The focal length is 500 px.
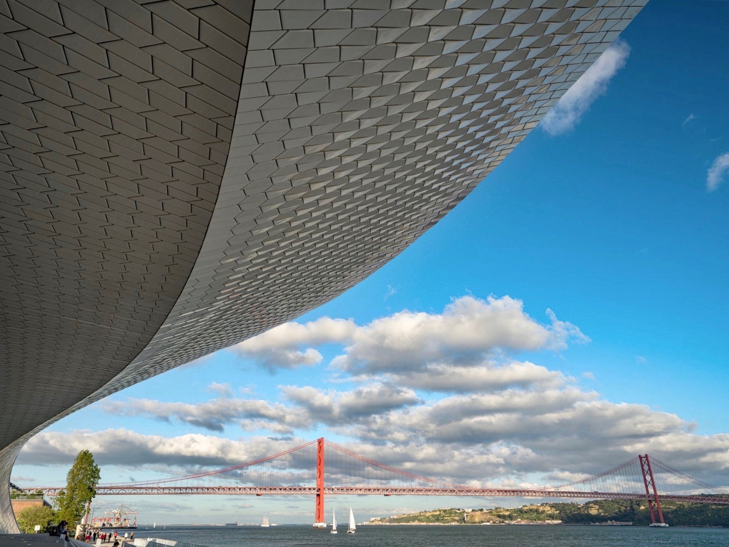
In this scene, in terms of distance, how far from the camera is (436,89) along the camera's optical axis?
7361 mm

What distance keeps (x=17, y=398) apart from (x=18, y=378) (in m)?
3.53

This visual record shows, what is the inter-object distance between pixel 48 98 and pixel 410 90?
4627 millimetres

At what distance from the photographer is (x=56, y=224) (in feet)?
30.0

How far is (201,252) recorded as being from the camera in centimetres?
992

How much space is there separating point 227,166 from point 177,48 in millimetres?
1687

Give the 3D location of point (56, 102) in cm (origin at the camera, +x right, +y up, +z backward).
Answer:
(-381, 211, -613)

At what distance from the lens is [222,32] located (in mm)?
5295

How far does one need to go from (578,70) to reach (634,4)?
1634mm

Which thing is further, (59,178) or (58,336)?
(58,336)

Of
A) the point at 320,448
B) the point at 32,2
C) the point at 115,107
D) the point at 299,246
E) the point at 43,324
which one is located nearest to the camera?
the point at 32,2

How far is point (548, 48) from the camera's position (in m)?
7.54

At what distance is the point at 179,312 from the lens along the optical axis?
13.9 metres

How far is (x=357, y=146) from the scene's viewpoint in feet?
26.9

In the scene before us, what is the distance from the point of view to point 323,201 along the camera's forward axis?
10.00 m

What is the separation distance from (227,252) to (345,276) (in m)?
6.55

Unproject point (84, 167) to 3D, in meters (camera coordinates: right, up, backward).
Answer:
(-4.21, 1.59, -7.48)

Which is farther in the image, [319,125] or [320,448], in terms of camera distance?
[320,448]

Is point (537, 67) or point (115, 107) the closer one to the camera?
point (115, 107)

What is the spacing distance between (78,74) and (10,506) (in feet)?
178

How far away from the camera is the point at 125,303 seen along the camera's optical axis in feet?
43.0

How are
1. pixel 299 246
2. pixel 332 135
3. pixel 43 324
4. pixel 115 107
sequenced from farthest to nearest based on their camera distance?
pixel 43 324, pixel 299 246, pixel 332 135, pixel 115 107

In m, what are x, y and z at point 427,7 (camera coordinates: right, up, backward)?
(0.67, 2.88, -5.49)
